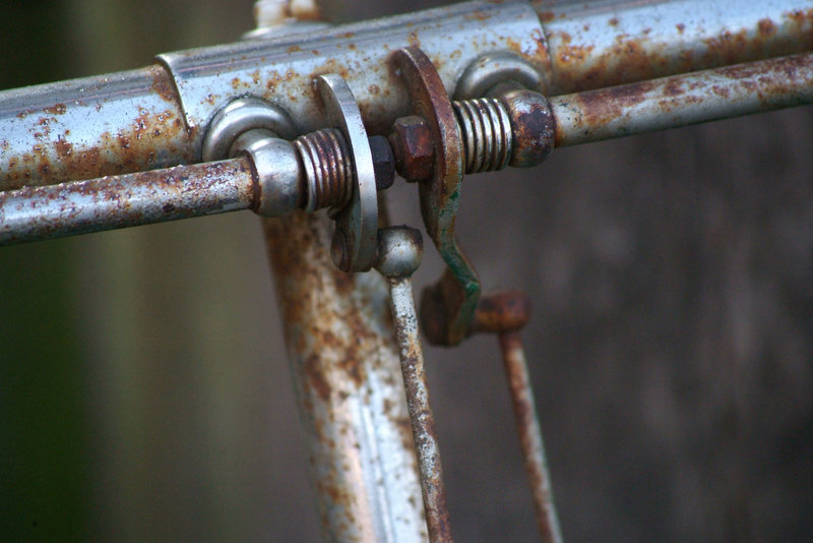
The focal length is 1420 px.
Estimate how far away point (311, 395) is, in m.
0.357
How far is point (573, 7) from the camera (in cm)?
34.9
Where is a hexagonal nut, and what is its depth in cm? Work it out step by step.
Position in the image: (413, 147)
Edges: (407, 117), (419, 180)
Size in the image = √((419 - 407)² + (180 - 117)²) = 64 px
Actual size ≈ 1.4 cm
Depth = focal length × actual size / size in the image = 1420 × 1.4 / 64 = 31.1 cm
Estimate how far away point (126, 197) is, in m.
0.287
